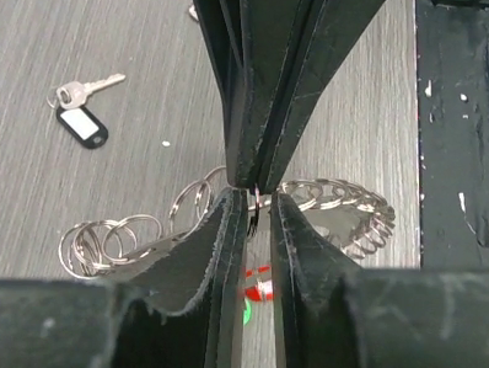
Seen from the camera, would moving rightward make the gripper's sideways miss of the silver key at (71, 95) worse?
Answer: yes
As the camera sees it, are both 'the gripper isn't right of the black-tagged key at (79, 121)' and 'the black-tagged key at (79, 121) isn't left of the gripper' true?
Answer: no
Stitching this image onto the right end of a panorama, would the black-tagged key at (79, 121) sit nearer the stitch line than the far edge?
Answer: yes
